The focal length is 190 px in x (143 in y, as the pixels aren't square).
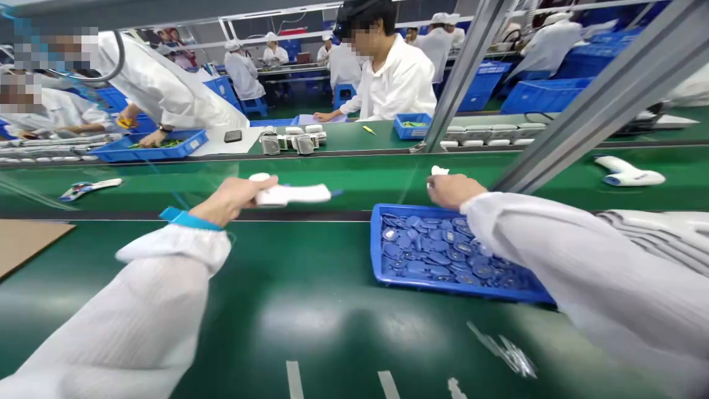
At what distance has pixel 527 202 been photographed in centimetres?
23.9

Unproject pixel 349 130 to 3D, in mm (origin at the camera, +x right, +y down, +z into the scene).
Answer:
(-48, -744, 1537)

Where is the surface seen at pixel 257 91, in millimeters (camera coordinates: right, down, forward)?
(-1555, -2329, 2753)

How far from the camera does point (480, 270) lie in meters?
0.348

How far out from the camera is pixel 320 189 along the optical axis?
1.221 feet

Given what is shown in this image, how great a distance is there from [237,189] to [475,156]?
79.3 cm

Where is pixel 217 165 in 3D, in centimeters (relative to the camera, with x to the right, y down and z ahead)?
(-78.9, -25.9, 98.9)

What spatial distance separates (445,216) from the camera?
0.411m

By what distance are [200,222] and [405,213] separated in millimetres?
349

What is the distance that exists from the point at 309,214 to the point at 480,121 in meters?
1.393

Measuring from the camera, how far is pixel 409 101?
3.158ft

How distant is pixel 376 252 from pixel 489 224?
0.157 m

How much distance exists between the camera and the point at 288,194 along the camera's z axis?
0.343 meters

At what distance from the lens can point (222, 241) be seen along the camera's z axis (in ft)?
0.773

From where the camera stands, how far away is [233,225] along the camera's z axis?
15.90 inches

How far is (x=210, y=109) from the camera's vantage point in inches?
32.36
